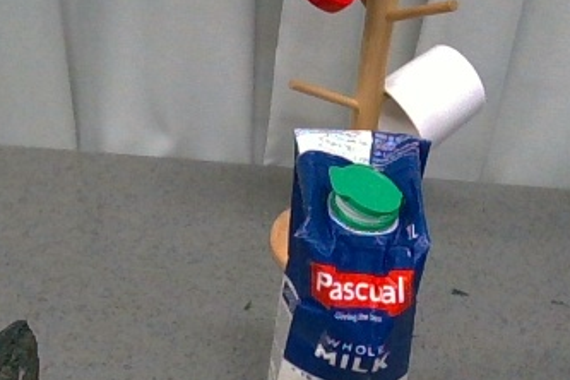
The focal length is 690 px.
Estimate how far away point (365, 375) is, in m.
0.314
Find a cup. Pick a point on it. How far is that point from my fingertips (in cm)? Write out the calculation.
Where the fingertips would meet: at (323, 348), depth ≈ 10.2 cm
Cup: at (435, 91), depth ≈ 50.9 cm
Ahead = object depth - fingertip depth = 50.9 - 10.2 = 40.7 cm
Right of the fingertips ≈ 12.5 cm
Down from the fingertips ≈ -11.7 cm
Distance = √(ahead² + right² + down²) = √(40.7² + 12.5² + (-11.7)²) = 44.2 cm
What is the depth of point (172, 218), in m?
0.622
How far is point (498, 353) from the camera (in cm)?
50.2
